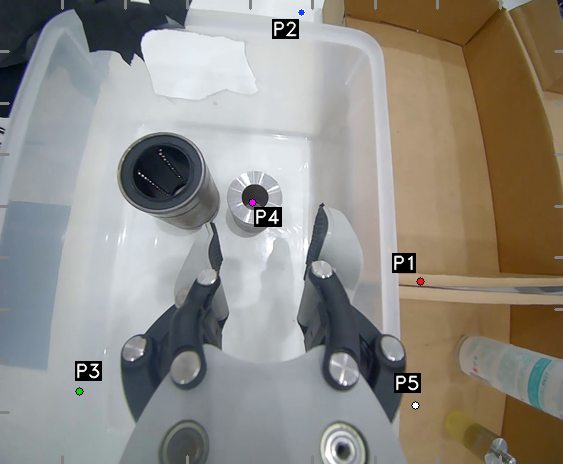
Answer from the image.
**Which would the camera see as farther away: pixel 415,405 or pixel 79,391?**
pixel 415,405

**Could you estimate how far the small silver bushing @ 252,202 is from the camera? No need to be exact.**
approx. 16 centimeters

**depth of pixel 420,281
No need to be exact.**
approx. 13 centimeters

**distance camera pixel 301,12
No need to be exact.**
approx. 24 centimeters

